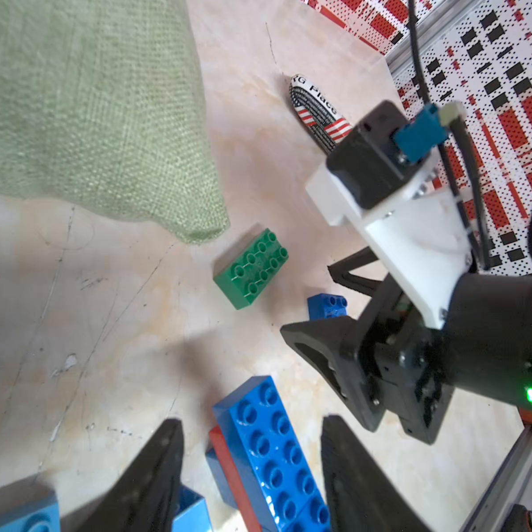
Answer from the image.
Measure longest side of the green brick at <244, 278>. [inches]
Approximately 2.5 inches
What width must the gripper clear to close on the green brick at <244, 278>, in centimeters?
Approximately 3.0 centimeters
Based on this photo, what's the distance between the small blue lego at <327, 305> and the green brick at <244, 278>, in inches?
Approximately 3.6 inches
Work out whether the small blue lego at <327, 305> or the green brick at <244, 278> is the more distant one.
The small blue lego
